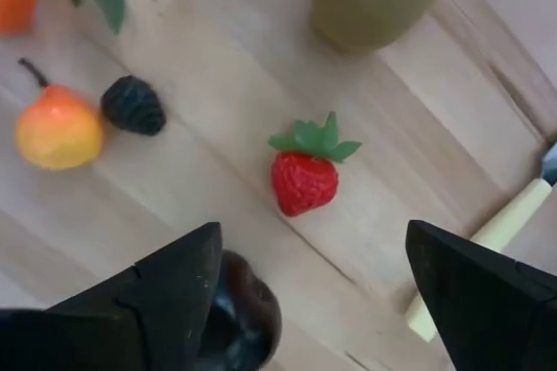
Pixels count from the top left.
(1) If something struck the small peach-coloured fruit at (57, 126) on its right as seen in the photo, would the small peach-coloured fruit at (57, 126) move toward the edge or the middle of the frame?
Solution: the edge
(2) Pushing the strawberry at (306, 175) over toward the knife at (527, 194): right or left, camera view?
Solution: right
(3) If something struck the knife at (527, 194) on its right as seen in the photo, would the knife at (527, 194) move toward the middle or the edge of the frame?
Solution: the middle
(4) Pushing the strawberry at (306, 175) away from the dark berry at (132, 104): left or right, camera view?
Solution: right
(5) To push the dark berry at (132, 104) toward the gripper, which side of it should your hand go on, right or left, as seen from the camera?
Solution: left
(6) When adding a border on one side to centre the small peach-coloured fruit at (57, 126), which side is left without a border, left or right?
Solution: right
